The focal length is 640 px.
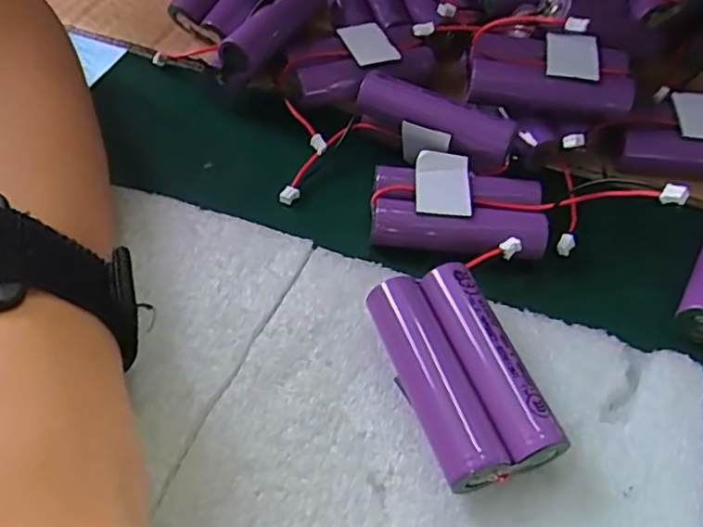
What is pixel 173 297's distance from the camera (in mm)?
216

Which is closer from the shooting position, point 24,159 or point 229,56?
point 24,159

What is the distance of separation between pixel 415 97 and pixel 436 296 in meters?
0.096

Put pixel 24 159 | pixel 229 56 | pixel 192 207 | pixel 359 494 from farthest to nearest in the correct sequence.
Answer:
pixel 229 56, pixel 192 207, pixel 24 159, pixel 359 494

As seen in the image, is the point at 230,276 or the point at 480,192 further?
the point at 480,192

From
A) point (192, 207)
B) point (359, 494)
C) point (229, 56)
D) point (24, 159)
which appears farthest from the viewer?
point (229, 56)

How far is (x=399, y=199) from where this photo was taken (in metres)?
0.244

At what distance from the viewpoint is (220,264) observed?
226 millimetres

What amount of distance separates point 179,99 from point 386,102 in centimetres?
10.3

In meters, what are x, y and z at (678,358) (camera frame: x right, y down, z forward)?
(0.109, 0.032, 0.213)

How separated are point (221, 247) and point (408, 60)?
131 millimetres

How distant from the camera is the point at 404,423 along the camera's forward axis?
0.635 feet

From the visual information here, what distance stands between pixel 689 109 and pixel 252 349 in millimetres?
222

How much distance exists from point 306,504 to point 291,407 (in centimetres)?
2.9

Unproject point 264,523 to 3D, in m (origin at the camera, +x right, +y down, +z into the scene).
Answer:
(-0.024, 0.071, 0.173)

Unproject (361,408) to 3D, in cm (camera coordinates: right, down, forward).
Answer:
(0.3, 4.5, 19.7)

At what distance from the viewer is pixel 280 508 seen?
0.175m

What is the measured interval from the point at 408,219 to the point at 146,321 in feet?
0.348

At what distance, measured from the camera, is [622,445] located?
0.629 ft

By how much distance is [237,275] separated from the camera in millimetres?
223

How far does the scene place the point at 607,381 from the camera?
0.680ft

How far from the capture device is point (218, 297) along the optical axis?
0.216 meters
